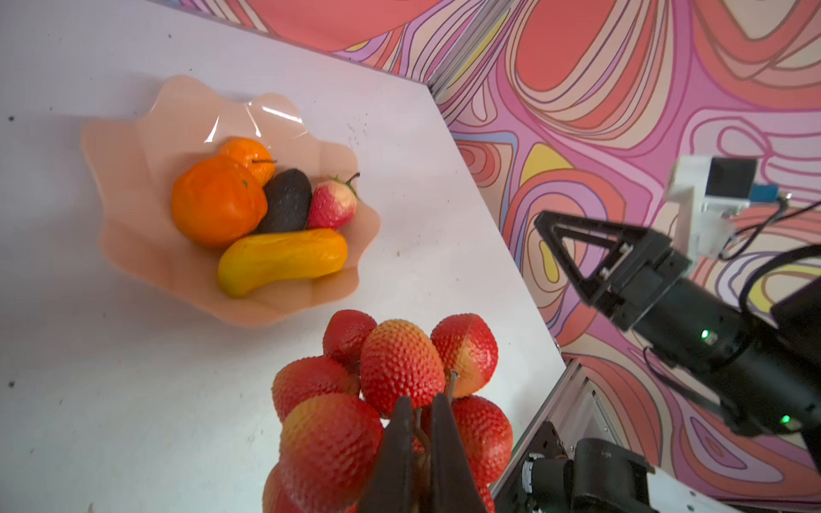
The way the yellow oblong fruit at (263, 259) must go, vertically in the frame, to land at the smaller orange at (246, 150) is up.
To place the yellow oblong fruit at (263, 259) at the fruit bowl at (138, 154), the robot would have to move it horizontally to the left in the image.
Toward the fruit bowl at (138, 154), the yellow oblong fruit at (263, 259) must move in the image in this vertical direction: up.
